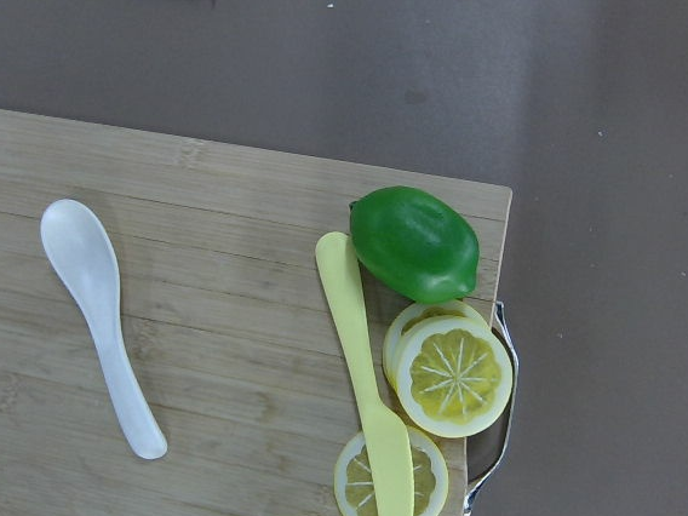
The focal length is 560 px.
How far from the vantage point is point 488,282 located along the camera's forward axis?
0.985ft

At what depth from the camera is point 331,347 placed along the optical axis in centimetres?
30.4

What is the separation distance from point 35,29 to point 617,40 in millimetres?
368

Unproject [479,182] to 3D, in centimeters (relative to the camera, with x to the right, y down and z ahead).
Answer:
(7.5, -4.2, 31.1)

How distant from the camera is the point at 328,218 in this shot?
0.32 meters

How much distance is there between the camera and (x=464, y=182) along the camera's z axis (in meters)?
0.31

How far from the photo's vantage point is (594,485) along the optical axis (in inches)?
11.51

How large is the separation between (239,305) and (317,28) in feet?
0.59

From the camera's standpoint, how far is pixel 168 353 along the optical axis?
0.31m

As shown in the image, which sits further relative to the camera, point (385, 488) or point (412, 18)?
point (412, 18)

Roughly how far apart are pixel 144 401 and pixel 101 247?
8.8cm

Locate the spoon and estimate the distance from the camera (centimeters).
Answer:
[95,317], 30.8 centimeters

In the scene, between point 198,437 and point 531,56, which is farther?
point 531,56

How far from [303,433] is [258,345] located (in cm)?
5.3

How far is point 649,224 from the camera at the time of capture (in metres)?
0.31

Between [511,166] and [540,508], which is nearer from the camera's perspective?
[540,508]

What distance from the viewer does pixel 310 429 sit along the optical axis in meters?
0.30

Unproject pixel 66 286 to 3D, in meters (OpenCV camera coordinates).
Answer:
(-0.161, 0.017, 0.327)
